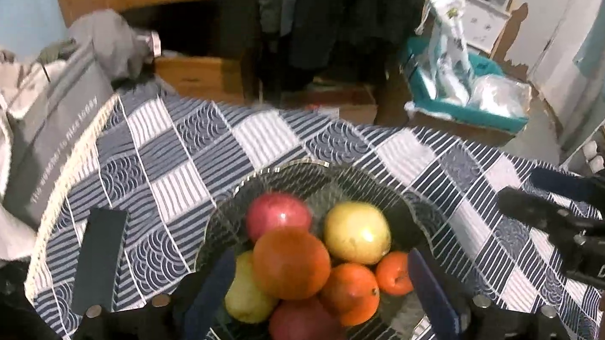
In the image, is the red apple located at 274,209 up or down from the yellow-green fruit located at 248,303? up
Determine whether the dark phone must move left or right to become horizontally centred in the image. right
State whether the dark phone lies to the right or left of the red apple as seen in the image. left
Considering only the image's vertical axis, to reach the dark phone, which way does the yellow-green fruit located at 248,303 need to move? up
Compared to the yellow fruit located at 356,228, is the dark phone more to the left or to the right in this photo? left
